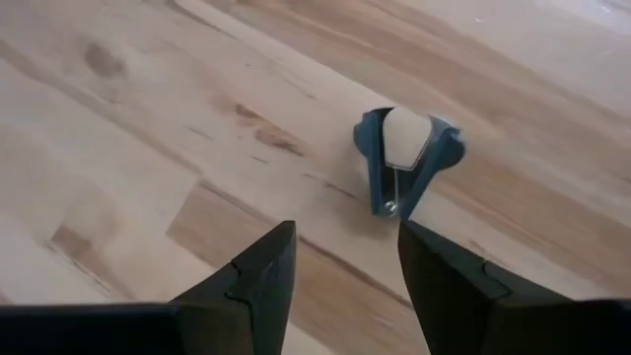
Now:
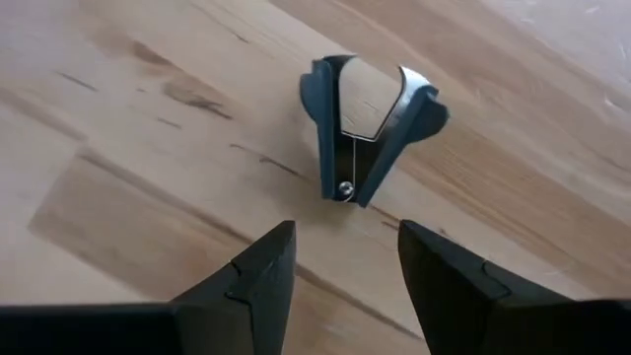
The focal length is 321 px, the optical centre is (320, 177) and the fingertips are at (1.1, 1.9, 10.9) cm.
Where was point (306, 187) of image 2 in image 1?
[361, 207]
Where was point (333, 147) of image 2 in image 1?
[380, 175]
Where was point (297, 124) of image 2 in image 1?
[352, 158]
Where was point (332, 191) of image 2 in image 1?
[380, 209]
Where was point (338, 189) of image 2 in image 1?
[384, 207]
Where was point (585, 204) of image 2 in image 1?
[609, 221]
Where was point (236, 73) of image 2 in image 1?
[306, 122]
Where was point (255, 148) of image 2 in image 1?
[322, 177]
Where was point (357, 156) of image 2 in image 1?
[398, 182]
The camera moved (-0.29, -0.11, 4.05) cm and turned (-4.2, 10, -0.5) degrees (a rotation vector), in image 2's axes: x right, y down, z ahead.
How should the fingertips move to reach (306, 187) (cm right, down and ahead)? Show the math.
Match in image 1: (361, 207)
Lens distortion: small
Without the rotation = (361, 207) rotated by (4.2, -10, 0.5) degrees = (305, 183)
Disparity in y = 183 - 187 = -4 px, too small to triangulate
Depth by eye ≈ 13.3 cm
Right of the camera = (x - centre x) · depth / focal length = (306 - 320) · 13.3 / 321 = -0.6 cm
Down from the camera = (y - centre y) · depth / focal length = (187 - 177) · 13.3 / 321 = 0.4 cm
From the fingertips = (right, down, depth) - fingertips = (-0.6, 0.4, 13.3) - (1.1, 1.9, 10.9) = (-1.7, -1.5, 2.4) cm
Would the fingertips close on that exact spot? no
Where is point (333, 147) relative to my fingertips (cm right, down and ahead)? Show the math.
Match in image 1: (380, 175)
Lens distortion: small, but there's too little parallax to triangulate reliably
Depth by eye ≈ 11.4 cm
Right of the camera = (x - centre x) · depth / focal length = (333 - 320) · 11.4 / 321 = 0.5 cm
Down from the camera = (y - centre y) · depth / focal length = (147 - 177) · 11.4 / 321 = -1.1 cm
From the fingertips = (right, down, depth) - fingertips = (0.5, -1.1, 11.4) - (1.1, 1.9, 10.9) = (-0.6, -3.0, 0.5) cm
Would the fingertips close on that exact spot? no
